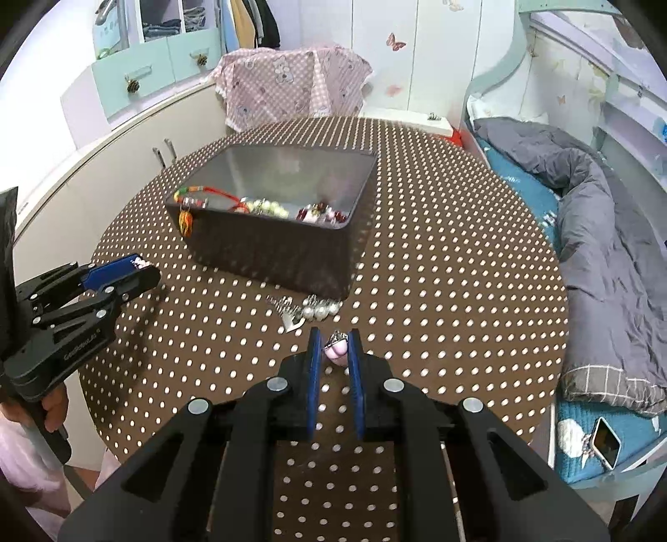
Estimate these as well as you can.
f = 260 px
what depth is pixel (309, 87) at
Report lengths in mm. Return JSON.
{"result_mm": 853}
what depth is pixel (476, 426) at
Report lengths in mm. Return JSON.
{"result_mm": 53}
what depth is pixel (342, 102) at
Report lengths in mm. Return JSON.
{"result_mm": 1106}
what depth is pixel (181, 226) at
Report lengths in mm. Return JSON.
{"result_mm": 148}
